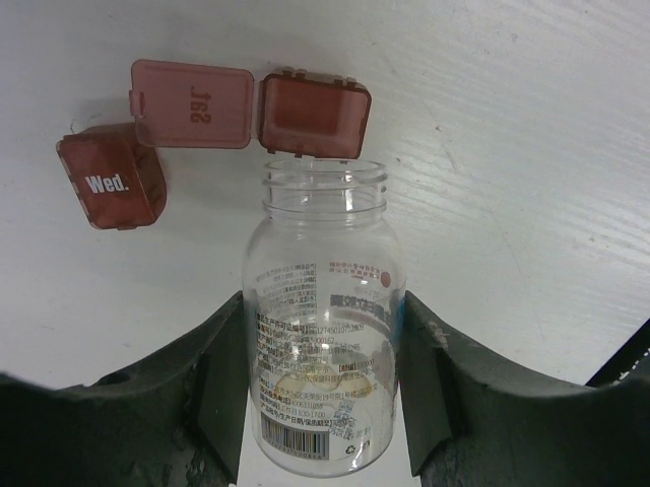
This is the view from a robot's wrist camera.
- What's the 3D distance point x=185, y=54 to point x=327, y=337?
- 11.9 cm.
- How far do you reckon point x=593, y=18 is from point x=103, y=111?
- 19.1 cm.
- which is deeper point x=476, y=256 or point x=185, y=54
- Point x=476, y=256.
